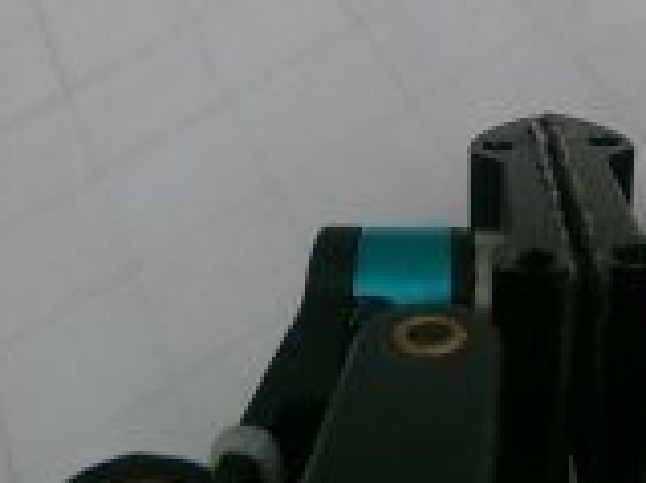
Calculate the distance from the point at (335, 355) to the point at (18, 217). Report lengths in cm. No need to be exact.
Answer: 9
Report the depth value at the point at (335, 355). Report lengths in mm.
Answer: 78
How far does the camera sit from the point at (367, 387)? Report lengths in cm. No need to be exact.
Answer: 6
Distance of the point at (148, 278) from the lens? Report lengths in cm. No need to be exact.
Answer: 13
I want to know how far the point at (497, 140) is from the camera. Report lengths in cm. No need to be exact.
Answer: 10
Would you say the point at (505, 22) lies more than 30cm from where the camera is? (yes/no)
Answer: no
